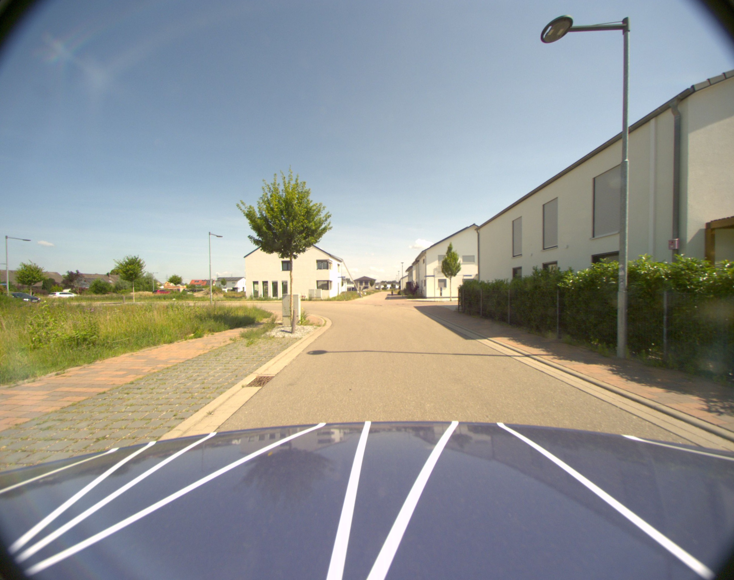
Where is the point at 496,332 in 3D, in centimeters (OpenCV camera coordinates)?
(443, 136, 890)

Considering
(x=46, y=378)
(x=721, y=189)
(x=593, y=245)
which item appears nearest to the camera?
(x=46, y=378)

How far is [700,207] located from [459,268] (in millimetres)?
21951

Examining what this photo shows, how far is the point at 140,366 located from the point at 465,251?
3245 cm

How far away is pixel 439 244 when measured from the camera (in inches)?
1280

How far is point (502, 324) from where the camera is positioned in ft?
33.9

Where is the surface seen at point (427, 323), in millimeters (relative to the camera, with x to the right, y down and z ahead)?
(2776, 1435, 12052)

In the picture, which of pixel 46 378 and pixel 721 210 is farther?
pixel 721 210

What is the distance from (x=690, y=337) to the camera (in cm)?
414

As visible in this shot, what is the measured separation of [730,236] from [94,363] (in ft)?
48.2

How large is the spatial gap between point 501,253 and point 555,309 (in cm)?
986

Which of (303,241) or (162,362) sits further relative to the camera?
(303,241)

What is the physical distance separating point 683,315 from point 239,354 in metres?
9.17

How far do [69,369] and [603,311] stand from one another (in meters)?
11.4

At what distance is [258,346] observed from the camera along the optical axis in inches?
310

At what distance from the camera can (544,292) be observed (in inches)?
297

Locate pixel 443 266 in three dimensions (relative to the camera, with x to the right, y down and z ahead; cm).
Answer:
(830, -294, 2860)

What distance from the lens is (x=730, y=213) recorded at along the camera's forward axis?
19.9ft

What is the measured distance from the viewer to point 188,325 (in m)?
9.15

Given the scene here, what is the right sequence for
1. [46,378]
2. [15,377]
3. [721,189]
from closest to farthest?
[15,377] < [46,378] < [721,189]

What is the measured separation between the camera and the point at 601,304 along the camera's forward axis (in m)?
5.82

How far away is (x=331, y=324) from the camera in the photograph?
41.9 feet

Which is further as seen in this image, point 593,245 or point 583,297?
point 593,245
